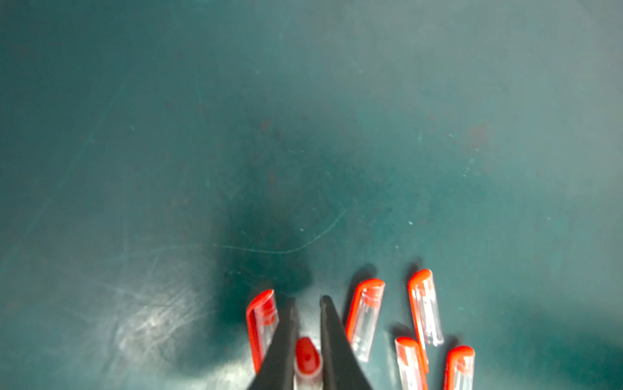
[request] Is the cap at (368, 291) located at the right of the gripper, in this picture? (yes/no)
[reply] Yes
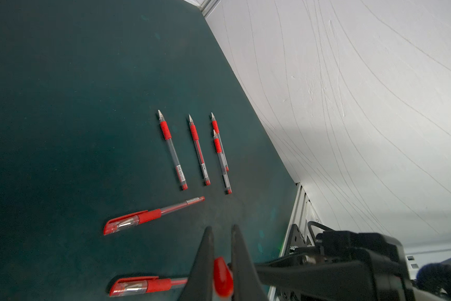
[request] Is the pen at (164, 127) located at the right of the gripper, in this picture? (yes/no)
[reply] No
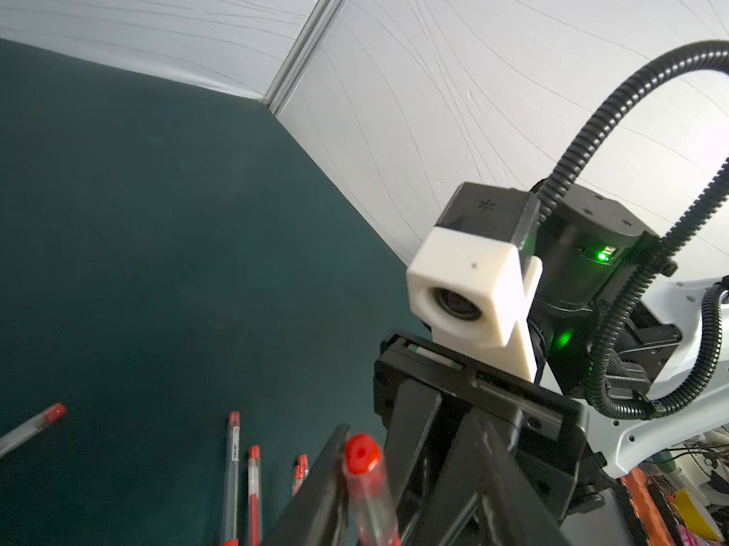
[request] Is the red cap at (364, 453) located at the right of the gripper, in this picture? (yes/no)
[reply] No
